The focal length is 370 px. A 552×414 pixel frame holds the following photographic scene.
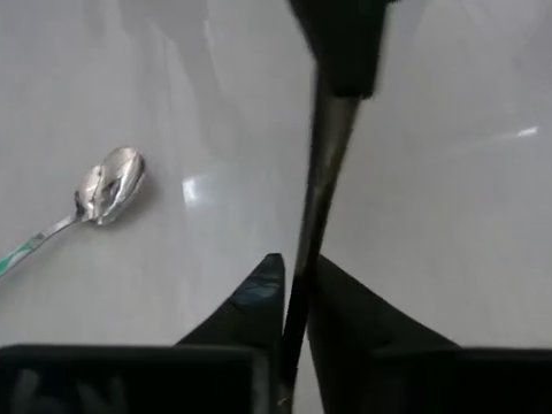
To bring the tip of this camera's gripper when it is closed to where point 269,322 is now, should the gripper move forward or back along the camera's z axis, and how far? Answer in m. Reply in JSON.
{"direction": "back", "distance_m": 0.044}

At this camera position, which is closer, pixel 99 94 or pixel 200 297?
pixel 200 297

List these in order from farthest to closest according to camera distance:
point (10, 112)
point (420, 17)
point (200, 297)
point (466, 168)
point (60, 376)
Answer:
point (420, 17) > point (10, 112) > point (466, 168) > point (200, 297) > point (60, 376)

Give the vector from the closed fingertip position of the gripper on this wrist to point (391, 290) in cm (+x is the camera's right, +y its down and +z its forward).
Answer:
(5.5, 2.3, 8.5)

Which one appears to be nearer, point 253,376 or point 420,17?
point 253,376

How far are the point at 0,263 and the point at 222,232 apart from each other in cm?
12.5

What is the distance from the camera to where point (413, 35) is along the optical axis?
28.1cm

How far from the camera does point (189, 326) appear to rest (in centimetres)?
18.7

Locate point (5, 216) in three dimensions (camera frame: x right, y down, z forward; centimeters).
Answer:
(-16.6, 0.6, 21.8)

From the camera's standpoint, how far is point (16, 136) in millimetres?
246

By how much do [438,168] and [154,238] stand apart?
17.3cm

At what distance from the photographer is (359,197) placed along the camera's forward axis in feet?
0.72

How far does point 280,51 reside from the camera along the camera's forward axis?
27.7cm

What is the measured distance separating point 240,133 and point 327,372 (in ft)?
0.60

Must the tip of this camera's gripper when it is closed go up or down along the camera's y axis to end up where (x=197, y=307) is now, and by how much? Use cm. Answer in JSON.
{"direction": "down", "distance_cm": 3.2}

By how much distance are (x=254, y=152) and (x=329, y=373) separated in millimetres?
172

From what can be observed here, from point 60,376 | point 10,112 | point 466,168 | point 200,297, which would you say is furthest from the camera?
point 10,112

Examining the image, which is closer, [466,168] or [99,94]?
[466,168]

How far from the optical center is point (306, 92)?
10.14 inches

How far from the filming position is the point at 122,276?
200 mm

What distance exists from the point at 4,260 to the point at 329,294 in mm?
204

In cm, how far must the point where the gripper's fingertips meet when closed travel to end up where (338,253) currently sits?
9.9

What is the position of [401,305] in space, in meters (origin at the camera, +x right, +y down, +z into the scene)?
(0.063, 0.050, 0.191)

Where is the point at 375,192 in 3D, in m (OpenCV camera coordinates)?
(0.058, -0.008, 0.221)

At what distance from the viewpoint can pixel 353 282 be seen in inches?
3.37

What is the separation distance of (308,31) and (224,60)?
8.01 inches

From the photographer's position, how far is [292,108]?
0.25 metres
